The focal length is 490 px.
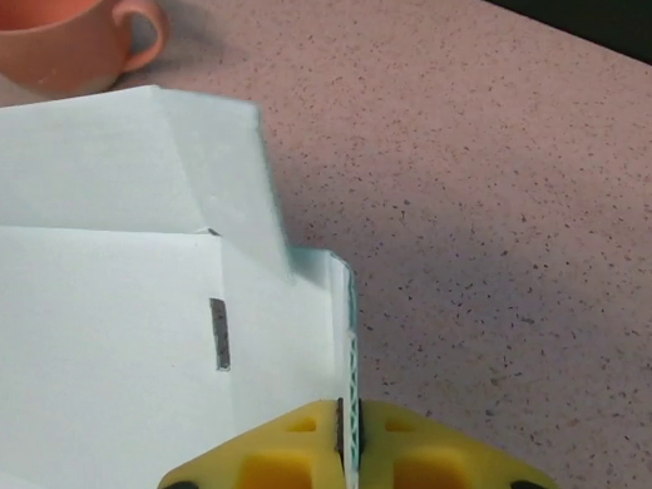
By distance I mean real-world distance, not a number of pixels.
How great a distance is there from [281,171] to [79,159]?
22.2 cm

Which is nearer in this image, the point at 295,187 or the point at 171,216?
the point at 171,216

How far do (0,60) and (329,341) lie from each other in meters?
0.359

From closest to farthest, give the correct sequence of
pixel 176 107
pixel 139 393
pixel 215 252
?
1. pixel 176 107
2. pixel 215 252
3. pixel 139 393

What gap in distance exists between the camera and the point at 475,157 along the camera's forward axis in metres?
0.353

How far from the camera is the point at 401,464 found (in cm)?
6.9

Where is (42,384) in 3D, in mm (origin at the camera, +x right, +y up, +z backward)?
(-100, -50, -176)

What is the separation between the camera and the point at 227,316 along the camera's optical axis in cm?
13.5

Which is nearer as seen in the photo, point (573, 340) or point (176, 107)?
point (176, 107)

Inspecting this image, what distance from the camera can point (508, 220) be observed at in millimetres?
321

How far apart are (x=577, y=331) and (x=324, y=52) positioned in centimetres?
30.3

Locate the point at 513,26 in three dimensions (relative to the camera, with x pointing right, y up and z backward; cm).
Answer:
(17.2, 20.0, -44.1)

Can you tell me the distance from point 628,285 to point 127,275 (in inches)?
11.14

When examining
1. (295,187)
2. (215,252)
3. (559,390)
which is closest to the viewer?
(215,252)

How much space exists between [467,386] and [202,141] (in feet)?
0.684

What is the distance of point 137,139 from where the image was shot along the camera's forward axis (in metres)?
0.123

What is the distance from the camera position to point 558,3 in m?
0.425

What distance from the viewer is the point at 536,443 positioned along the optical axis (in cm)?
24.3

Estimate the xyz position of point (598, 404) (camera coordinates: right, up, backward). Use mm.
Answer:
(145, -85, -253)

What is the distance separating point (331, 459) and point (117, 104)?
0.095m

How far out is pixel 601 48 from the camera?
42.1 centimetres

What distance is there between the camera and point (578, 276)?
0.295 metres

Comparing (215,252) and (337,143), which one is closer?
(215,252)
